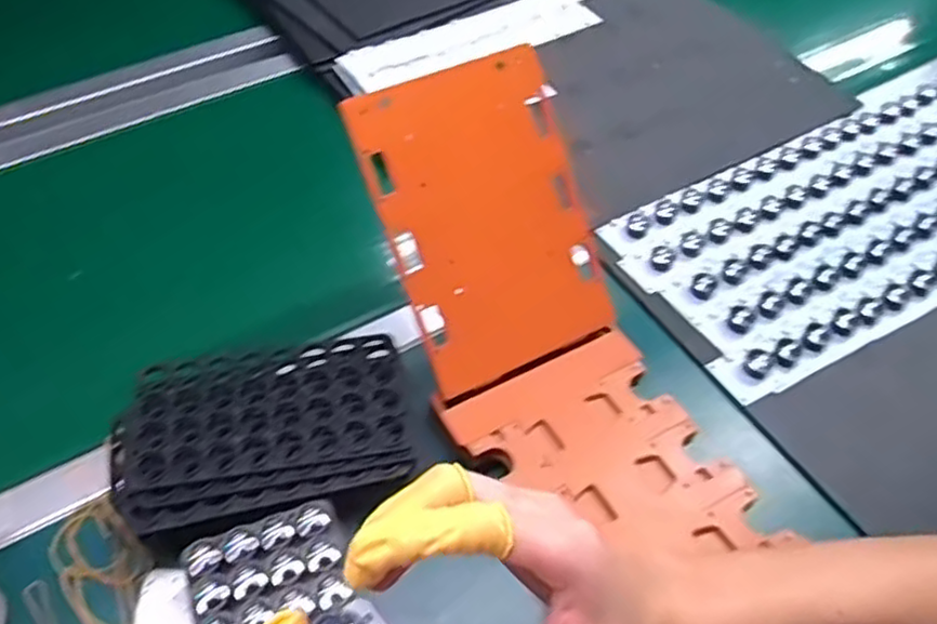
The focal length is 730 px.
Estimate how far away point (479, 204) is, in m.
0.56
